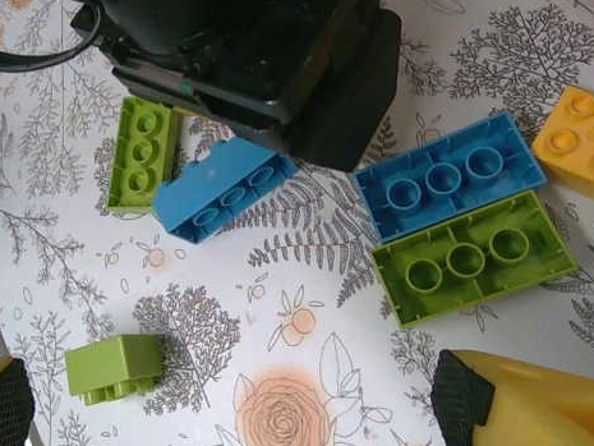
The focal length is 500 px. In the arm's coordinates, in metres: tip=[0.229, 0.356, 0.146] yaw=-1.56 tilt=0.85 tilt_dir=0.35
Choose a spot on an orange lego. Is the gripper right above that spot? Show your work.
Orange lego: at (581, 146)
Going straight down, the gripper lands at: (340, 369)
Offset right in the image ≈ 0.099 m
Offset up in the image ≈ 0.076 m
Image right, in the arm's axes = (cos(yaw), sin(yaw)) = (cos(-1.56), sin(-1.56)) = (0.011, -1.000)
Image up, in the arm's axes = (-sin(yaw), cos(yaw)) = (1.000, 0.011)
Move = offset right × image right + offset up × image up = 0.099 × (0.011, -1.000) + 0.076 × (1.000, 0.011) = (0.077, -0.098) m
Target = tip + move = (0.229, 0.356) + (0.077, -0.098) = (0.306, 0.258) m
Length of the move = √(0.077² + (-0.098)²) = 0.125 m
Lined up (within 0.02 m)? 0.125 ≥ 0.02, so no
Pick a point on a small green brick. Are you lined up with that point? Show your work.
Small green brick: at (121, 366)
Going straight down, the gripper lands at: (340, 369)
Offset right in the image ≈ -0.088 m
Offset up in the image ≈ 0.003 m
Image right, in the arm's axes = (cos(yaw), sin(yaw)) = (cos(-1.56), sin(-1.56)) = (0.011, -1.000)
Image up, in the arm's axes = (-sin(yaw), cos(yaw)) = (1.000, 0.011)
Move = offset right × image right + offset up × image up = -0.088 × (0.011, -1.000) + 0.003 × (1.000, 0.011) = (0.002, 0.088) m
Target = tip + move = (0.229, 0.356) + (0.002, 0.088) = (0.231, 0.444) m
Length of the move = √(0.002² + 0.088²) = 0.088 m
Lined up (within 0.02 m)? 0.088 ≥ 0.02, so no
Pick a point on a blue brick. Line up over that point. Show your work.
Blue brick: at (482, 162)
Going straight down, the gripper lands at: (340, 369)
Offset right in the image ≈ 0.065 m
Offset up in the image ≈ 0.075 m
Image right, in the arm's axes = (cos(yaw), sin(yaw)) = (cos(-1.56), sin(-1.56)) = (0.011, -1.000)
Image up, in the arm's axes = (-sin(yaw), cos(yaw)) = (1.000, 0.011)
Move = offset right × image right + offset up × image up = 0.065 × (0.011, -1.000) + 0.075 × (1.000, 0.011) = (0.076, -0.064) m
Target = tip + move = (0.229, 0.356) + (0.076, -0.064) = (0.305, 0.292) m
Length of the move = √(0.076² + (-0.064)²) = 0.099 m
Lined up already (within 0.02 m)? 0.099 ≥ 0.02, so no
